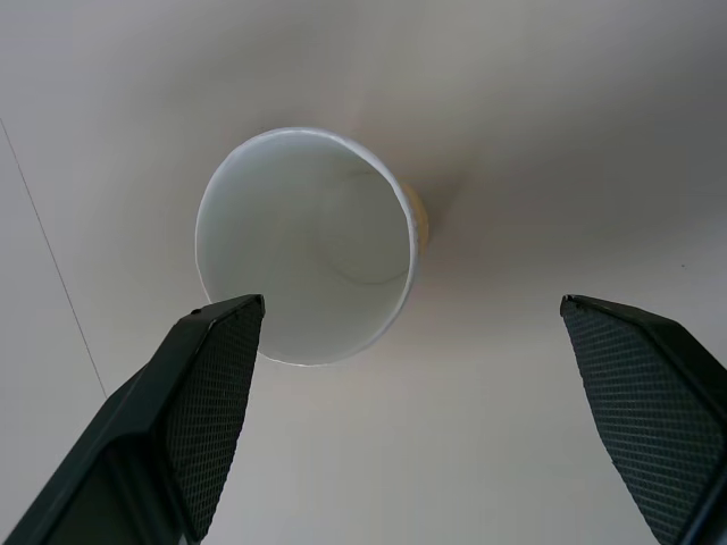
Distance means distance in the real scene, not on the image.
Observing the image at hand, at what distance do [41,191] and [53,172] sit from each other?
1.7 centimetres

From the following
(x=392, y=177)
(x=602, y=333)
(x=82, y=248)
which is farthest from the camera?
(x=82, y=248)

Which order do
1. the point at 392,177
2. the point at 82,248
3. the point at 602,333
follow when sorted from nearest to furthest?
the point at 602,333 → the point at 392,177 → the point at 82,248

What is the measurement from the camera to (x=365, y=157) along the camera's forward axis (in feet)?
0.398

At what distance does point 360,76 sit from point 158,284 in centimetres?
16.6

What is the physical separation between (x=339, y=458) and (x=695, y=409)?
20.8 cm

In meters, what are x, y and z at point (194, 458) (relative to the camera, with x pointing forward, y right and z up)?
(0.067, -0.025, -0.027)

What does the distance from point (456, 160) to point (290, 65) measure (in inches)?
3.62

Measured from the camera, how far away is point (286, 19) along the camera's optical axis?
0.680 feet

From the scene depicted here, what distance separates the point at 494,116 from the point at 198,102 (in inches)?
5.83

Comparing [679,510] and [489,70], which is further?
[489,70]

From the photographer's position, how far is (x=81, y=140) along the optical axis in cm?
25.7

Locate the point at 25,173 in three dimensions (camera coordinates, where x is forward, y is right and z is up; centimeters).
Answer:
(27.4, -20.9, 6.5)

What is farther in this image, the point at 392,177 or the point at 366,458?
the point at 366,458

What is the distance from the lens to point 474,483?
0.225 metres

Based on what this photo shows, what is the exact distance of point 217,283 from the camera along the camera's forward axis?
0.138m

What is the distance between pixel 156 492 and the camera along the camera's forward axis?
0.060m

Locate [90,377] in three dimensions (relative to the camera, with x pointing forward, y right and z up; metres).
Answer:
(0.298, -0.183, -0.068)

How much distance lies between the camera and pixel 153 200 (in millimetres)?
252

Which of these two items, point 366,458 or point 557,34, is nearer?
point 557,34

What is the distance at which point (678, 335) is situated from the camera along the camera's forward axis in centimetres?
7.2

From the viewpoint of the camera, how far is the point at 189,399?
2.54 inches
